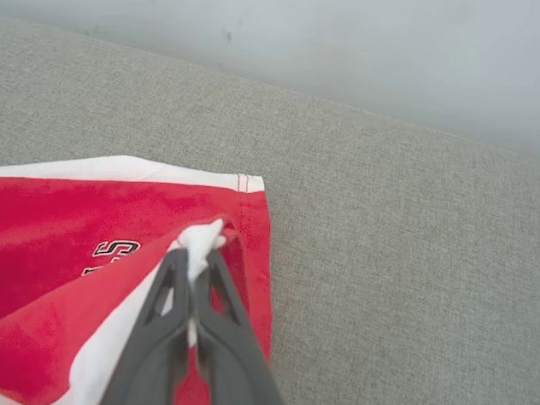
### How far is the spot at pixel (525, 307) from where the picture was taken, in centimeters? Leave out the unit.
24.2

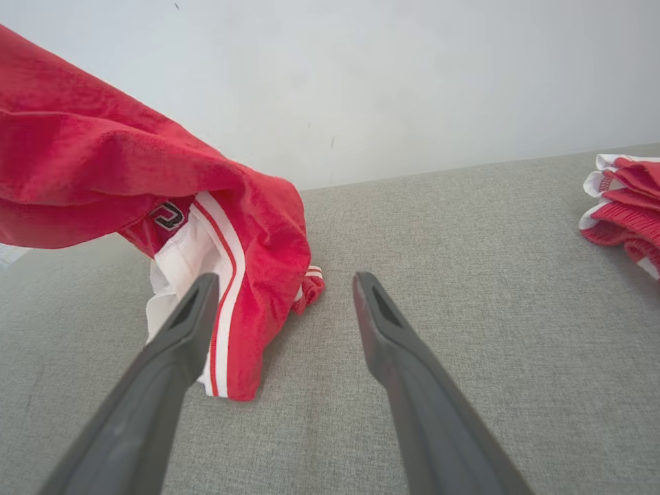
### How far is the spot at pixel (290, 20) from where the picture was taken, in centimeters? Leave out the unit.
44.3

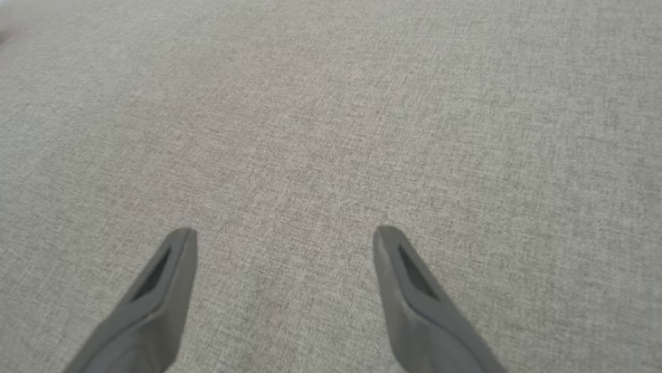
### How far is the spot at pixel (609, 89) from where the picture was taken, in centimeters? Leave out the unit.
17.1

